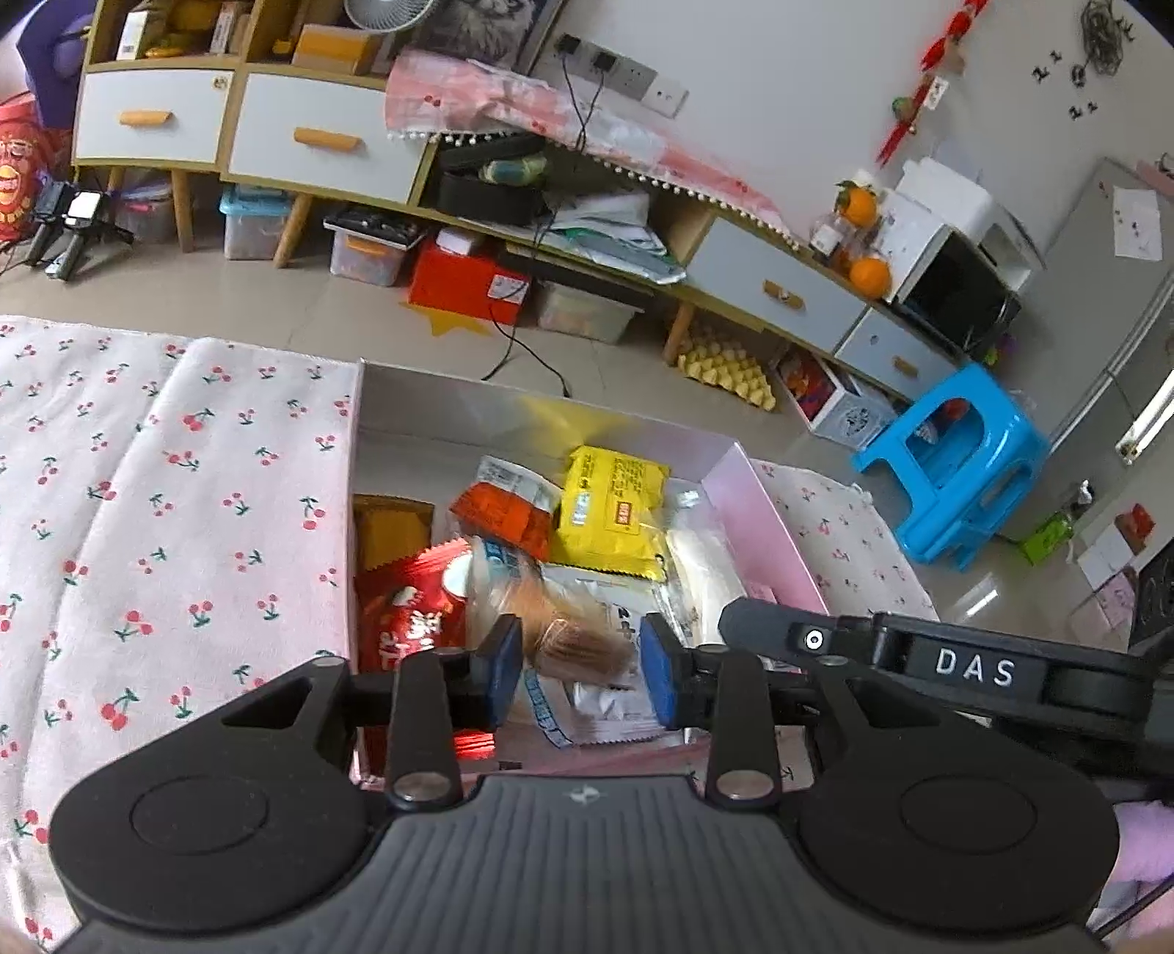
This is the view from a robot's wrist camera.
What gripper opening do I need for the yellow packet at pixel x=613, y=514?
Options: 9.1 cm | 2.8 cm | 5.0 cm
5.0 cm
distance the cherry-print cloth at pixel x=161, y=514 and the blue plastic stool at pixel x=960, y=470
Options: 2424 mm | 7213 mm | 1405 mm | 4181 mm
1405 mm
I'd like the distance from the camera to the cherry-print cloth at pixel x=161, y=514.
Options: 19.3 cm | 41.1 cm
19.3 cm
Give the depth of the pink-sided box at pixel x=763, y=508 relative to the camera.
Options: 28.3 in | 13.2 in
13.2 in
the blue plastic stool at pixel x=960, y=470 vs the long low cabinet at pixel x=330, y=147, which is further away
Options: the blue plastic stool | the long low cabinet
the blue plastic stool
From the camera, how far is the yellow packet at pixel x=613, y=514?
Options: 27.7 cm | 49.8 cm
27.7 cm
